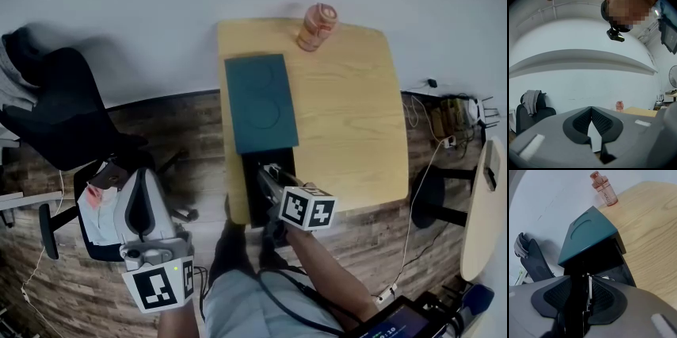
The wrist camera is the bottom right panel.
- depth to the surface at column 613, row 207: 284 millimeters
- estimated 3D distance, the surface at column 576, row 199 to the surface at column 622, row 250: 449 millimeters
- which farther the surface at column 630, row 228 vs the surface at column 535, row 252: The surface at column 535, row 252
